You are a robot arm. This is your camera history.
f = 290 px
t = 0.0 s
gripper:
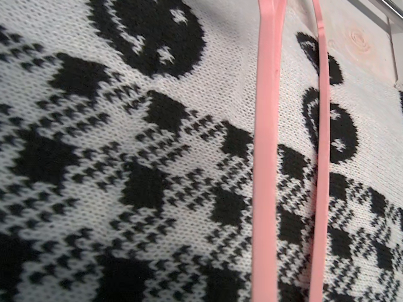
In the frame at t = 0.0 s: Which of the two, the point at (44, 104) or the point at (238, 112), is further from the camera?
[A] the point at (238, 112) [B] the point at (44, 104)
[A] the point at (238, 112)
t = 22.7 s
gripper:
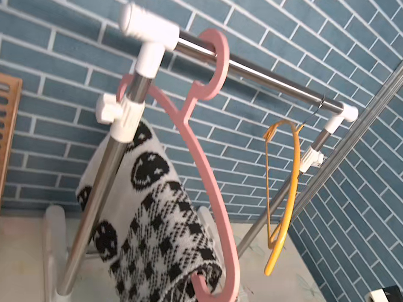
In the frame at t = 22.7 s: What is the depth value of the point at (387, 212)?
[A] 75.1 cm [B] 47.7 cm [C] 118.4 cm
[A] 75.1 cm
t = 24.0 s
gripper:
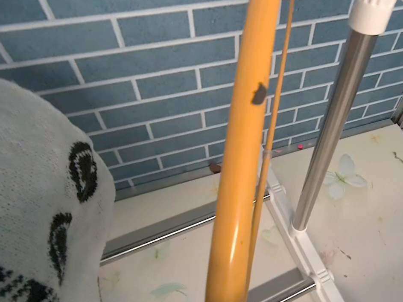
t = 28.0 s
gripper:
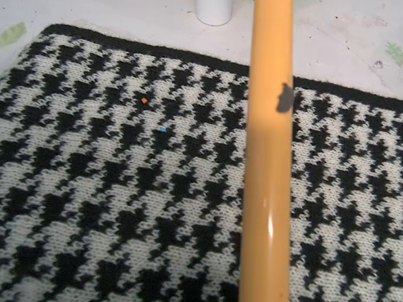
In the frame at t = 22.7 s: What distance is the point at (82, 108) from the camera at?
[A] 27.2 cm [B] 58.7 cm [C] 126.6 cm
[B] 58.7 cm
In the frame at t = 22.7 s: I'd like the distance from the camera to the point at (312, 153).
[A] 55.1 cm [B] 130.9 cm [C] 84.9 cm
[A] 55.1 cm
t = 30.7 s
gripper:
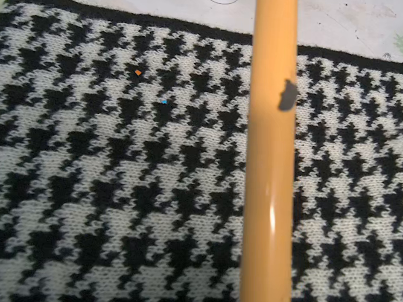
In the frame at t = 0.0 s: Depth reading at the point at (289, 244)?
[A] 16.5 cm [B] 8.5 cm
[A] 16.5 cm
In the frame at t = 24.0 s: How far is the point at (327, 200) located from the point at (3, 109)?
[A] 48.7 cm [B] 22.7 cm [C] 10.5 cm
[A] 48.7 cm
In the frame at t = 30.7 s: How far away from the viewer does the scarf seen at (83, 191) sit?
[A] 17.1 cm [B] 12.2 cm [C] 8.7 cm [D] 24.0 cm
[A] 17.1 cm
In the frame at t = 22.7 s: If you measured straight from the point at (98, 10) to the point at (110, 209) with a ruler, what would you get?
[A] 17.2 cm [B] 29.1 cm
[B] 29.1 cm
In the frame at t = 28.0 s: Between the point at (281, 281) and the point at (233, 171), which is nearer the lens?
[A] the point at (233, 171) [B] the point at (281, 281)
[B] the point at (281, 281)
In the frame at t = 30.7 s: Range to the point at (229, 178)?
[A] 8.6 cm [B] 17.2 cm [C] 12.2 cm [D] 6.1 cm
[B] 17.2 cm
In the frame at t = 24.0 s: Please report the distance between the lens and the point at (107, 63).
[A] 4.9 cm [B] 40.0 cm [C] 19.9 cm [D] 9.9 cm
[B] 40.0 cm
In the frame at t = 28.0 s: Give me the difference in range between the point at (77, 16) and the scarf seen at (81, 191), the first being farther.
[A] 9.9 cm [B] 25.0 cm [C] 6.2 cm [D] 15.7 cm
[A] 9.9 cm
